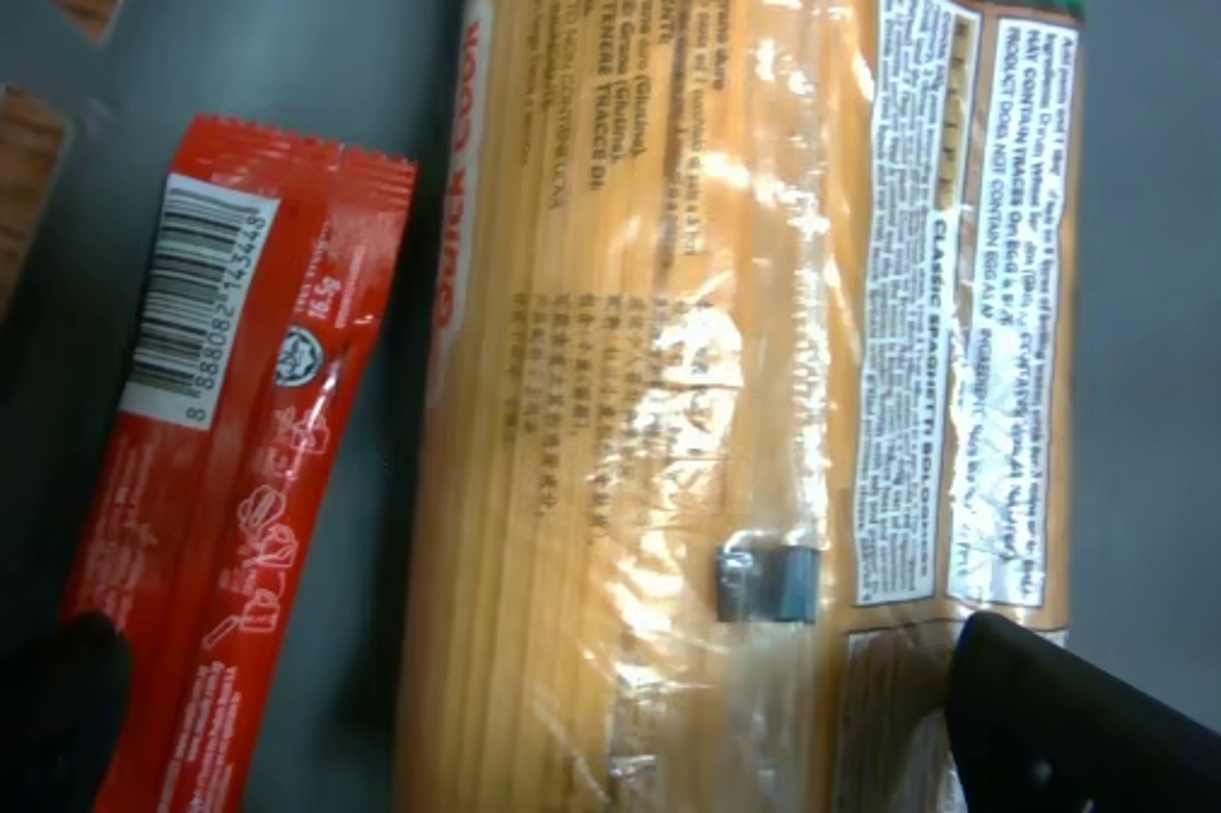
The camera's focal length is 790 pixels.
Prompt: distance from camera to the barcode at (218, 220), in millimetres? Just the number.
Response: 97

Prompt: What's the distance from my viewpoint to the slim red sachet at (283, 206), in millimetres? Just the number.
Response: 98

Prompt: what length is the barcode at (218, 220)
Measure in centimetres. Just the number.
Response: 3

